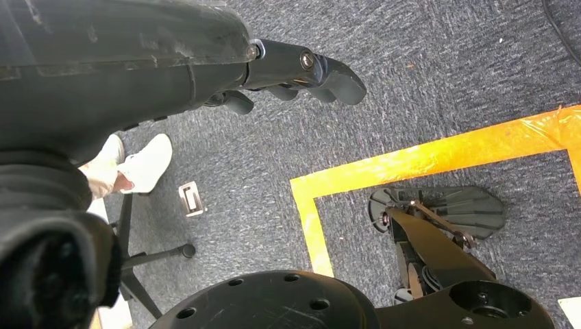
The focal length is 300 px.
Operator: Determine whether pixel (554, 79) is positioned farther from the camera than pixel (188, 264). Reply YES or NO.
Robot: NO
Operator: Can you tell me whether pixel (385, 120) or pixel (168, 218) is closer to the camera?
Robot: Pixel (385, 120)
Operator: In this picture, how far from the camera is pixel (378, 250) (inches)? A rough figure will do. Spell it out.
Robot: Twenty-two inches
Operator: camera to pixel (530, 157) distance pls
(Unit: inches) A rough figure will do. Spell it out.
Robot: Sixteen inches
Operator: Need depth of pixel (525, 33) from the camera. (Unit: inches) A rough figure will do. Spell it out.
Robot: Fifteen inches
